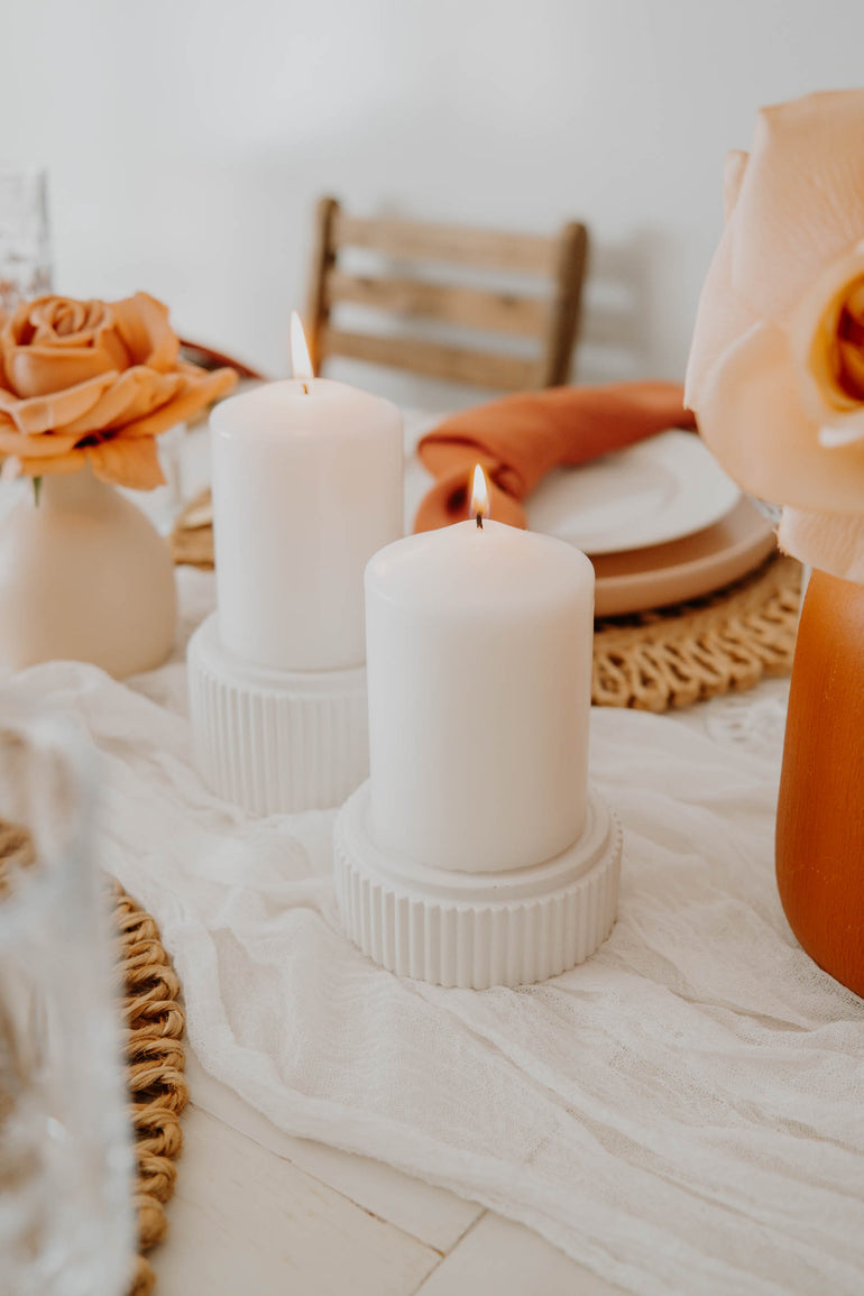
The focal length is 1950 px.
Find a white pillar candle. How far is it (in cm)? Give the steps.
Location: (479, 695)
Edge pixels: (475, 871), (487, 521)
Span in pixels = √((487 − 475)² + (871 − 521)²) = 350 px
Physical span ≈ 12.0 cm
Depth = focal length × physical span / span in pixels = 1950 × 12.0 / 350 = 66.9 cm
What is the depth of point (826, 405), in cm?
58.5
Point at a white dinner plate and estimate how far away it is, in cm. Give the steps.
Location: (635, 496)
Edge pixels: (529, 517), (728, 478)
Span in pixels = √((728 − 529)² + (517 − 478)²) = 203 px
Physical span ≈ 10.0 cm
Depth = focal length × physical span / span in pixels = 1950 × 10.0 / 203 = 96.1 cm
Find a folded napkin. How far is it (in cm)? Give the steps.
Location: (536, 441)
Edge pixels: (417, 511), (681, 389)
Span in pixels = √((681 − 417)² + (511 − 389)²) = 291 px
Physical span ≈ 14.6 cm
Depth = focal length × physical span / span in pixels = 1950 × 14.6 / 291 = 97.8 cm
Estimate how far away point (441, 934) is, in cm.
67.8
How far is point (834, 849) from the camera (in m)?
0.66
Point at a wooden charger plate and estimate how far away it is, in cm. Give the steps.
Location: (682, 564)
Edge pixels: (595, 598), (772, 530)
Span in pixels = √((772 − 595)² + (598 − 530)²) = 190 px
Physical span ≈ 8.6 cm
Depth = focal length × physical span / span in pixels = 1950 × 8.6 / 190 = 88.3 cm
